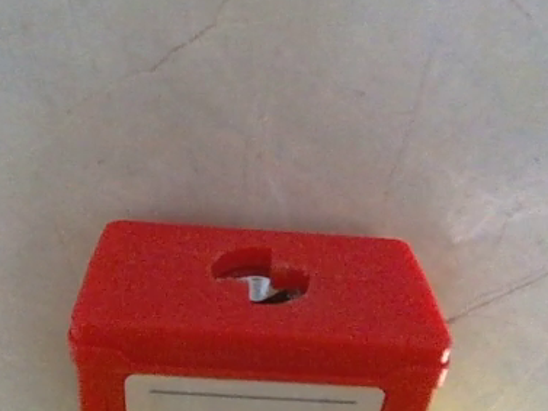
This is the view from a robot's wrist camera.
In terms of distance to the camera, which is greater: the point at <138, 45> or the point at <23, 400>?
The point at <23, 400>
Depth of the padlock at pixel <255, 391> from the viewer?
5.8cm
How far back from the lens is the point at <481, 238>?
7.9cm
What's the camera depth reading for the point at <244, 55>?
6.7cm
